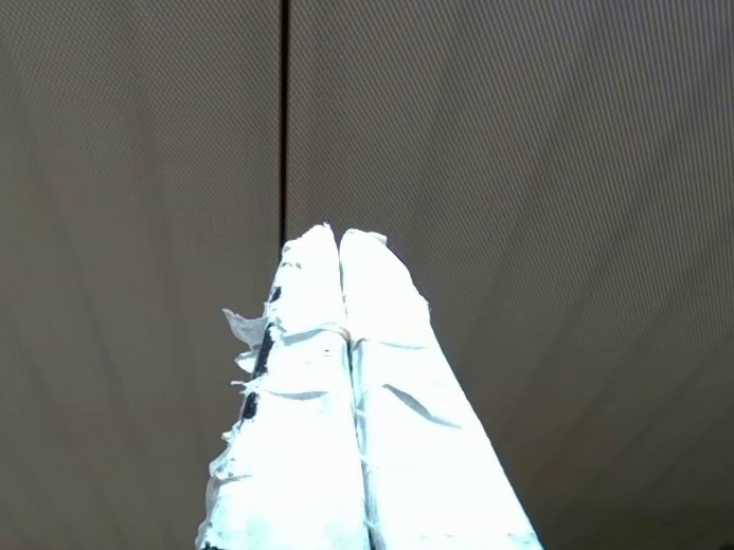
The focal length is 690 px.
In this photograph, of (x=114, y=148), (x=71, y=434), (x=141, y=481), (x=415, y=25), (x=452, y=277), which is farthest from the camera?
(x=141, y=481)

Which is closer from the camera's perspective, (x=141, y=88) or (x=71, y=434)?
(x=141, y=88)

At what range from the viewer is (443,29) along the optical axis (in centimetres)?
23.8

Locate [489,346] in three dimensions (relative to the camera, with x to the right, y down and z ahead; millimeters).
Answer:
(67, 40, 391)

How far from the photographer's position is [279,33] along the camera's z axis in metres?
0.233

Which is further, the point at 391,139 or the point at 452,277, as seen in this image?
the point at 452,277

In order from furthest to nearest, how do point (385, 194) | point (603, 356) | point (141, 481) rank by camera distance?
point (141, 481) → point (603, 356) → point (385, 194)

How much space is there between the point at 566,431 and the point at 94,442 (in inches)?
12.65

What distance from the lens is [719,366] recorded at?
0.423 meters

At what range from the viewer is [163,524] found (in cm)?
58.7

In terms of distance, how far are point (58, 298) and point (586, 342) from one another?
0.921 ft

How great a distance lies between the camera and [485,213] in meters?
0.308

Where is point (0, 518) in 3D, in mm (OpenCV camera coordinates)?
(-322, 215, 568)

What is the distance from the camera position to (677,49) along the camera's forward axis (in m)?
0.252

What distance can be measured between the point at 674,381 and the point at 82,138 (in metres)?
0.359

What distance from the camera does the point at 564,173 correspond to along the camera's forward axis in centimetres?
29.4

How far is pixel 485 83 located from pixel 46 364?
0.937ft

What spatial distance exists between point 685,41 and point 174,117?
180 mm

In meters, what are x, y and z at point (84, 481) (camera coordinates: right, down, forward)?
(-0.220, 0.162, 0.512)

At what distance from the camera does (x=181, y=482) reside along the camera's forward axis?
518 mm

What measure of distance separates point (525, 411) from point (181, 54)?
1.042 feet

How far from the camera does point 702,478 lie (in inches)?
21.90
